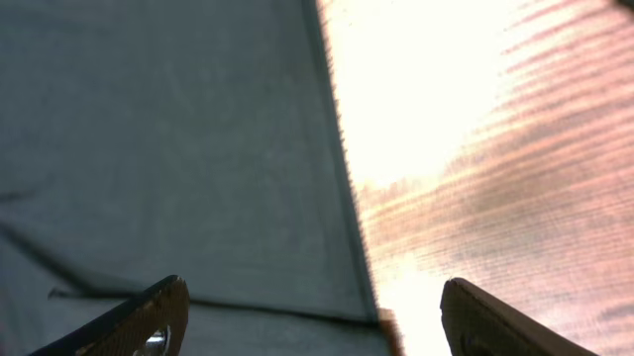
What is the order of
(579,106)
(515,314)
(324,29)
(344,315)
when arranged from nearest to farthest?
(515,314), (579,106), (324,29), (344,315)

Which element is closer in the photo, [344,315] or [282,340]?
[344,315]

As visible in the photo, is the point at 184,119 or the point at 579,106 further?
the point at 184,119

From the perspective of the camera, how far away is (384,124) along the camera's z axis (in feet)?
0.60

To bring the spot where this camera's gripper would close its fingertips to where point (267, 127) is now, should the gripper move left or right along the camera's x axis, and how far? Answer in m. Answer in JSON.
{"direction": "left", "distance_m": 0.030}

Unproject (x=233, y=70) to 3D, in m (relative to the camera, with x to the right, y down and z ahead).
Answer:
(-0.054, -0.071, 0.215)

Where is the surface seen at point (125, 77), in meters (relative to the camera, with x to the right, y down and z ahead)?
(-0.150, -0.079, 0.254)

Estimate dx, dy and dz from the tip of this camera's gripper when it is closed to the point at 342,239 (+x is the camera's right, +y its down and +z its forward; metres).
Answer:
(0.018, 0.005, 0.108)

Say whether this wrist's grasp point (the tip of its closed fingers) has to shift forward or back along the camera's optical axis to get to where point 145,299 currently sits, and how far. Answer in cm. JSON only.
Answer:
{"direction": "back", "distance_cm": 2.0}

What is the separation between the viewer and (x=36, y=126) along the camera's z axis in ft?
1.01

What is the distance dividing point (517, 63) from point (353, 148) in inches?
3.63

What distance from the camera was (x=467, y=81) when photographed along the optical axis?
16.3cm

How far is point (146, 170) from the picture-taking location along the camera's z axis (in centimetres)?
26.0

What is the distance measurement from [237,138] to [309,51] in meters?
0.08

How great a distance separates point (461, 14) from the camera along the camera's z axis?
0.523 ft

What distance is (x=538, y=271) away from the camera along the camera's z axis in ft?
0.54

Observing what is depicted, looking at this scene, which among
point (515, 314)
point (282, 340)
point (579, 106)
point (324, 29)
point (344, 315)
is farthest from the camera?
point (282, 340)

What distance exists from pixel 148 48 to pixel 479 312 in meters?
0.27

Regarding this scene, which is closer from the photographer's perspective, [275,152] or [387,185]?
[387,185]

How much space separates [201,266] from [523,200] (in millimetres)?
223

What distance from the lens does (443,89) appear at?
0.550ft

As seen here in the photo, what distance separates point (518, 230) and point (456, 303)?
0.338ft

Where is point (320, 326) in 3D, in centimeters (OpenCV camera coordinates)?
(0.4, 10.2, 21.8)

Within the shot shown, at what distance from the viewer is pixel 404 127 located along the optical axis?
0.584 feet

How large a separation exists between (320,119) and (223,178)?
0.280 ft

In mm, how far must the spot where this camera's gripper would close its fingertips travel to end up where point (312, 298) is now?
132

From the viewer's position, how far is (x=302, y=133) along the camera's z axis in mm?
202
